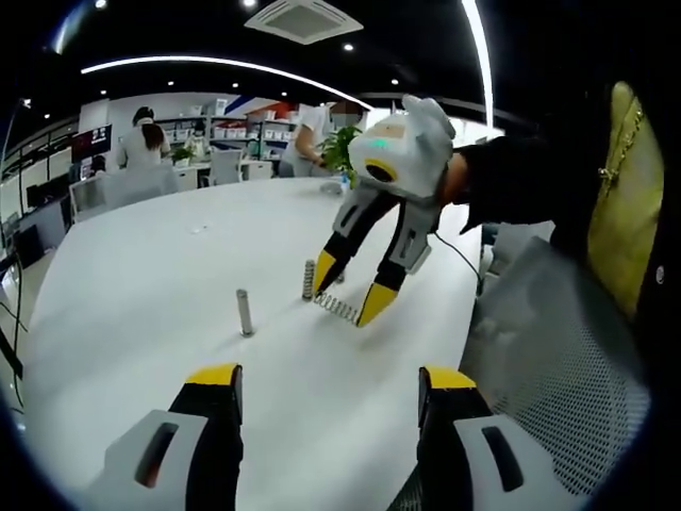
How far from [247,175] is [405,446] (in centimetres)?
338.4

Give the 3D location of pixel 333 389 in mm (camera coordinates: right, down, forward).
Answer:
(-1, 117, 189)

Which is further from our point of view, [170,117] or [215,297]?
[170,117]

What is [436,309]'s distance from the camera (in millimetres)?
318

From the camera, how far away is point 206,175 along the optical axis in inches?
97.82

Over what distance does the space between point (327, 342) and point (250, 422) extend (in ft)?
0.41

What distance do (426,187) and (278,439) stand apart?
0.23m

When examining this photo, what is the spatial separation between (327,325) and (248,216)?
0.46 m

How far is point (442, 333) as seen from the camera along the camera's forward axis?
270 millimetres

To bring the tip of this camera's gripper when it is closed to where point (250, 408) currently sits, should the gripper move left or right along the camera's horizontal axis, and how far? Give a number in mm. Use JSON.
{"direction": "left", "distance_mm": 76}

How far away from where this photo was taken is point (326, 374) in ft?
0.67

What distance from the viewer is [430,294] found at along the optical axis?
1.164ft

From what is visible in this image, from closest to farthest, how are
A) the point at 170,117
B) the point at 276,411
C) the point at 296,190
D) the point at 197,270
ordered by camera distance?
1. the point at 276,411
2. the point at 197,270
3. the point at 296,190
4. the point at 170,117

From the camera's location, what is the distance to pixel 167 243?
39.7 centimetres

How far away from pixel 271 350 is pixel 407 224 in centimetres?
18.4

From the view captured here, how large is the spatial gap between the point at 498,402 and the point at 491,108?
433.1 centimetres

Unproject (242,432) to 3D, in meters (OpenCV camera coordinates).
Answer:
(-0.075, 0.136, 0.133)

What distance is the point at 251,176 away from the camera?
2.92 metres

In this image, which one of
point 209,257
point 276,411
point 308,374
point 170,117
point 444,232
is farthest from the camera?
point 170,117

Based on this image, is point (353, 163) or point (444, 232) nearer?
point (353, 163)

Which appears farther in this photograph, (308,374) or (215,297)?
(215,297)

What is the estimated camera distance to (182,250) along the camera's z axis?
1.244 ft

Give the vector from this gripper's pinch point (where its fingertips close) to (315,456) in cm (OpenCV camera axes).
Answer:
(-1.8, 9.0, 1.1)

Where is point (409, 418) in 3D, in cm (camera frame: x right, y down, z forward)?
(6.8, 14.1, 16.2)

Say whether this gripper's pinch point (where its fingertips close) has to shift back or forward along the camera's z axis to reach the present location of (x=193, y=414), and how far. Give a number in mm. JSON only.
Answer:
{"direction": "back", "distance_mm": 61}

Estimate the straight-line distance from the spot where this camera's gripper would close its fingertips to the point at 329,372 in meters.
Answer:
0.10

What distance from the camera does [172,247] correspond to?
1.258ft
